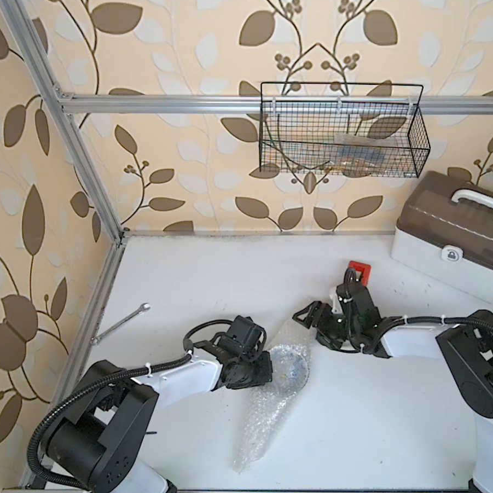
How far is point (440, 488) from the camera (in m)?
0.789
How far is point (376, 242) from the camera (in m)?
1.207
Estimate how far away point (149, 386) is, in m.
0.496
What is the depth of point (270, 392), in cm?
84.0
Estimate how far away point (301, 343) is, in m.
0.918
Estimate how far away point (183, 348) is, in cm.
65.6
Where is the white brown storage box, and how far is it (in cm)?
(476, 239), 93.1 cm
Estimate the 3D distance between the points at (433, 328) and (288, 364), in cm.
35.4
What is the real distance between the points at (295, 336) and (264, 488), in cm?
31.7
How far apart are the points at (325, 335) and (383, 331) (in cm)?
19.6
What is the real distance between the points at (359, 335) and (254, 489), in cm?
36.5
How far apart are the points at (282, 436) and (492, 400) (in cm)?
46.3
